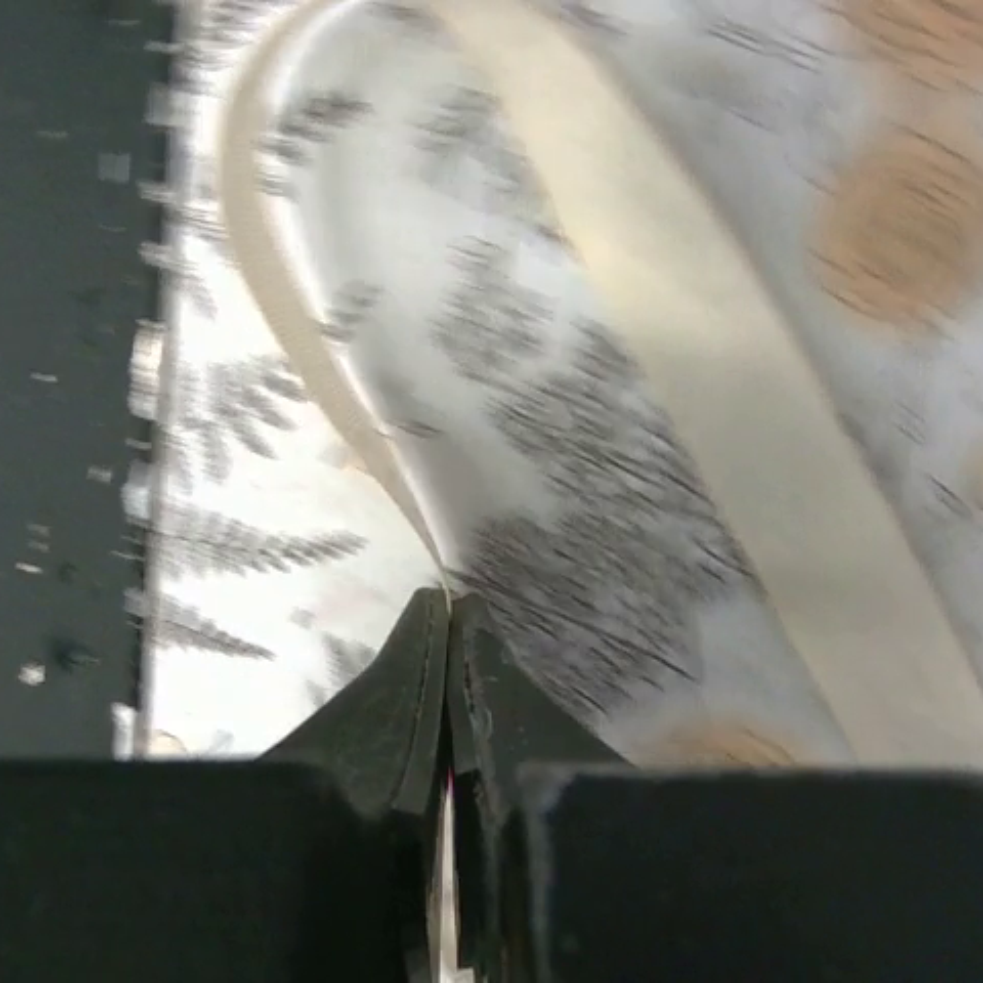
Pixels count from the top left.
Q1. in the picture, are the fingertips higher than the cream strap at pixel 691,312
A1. No.

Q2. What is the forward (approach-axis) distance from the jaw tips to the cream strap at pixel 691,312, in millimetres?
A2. 32 millimetres.

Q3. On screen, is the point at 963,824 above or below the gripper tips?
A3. Below.

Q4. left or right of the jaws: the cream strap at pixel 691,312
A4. Right.

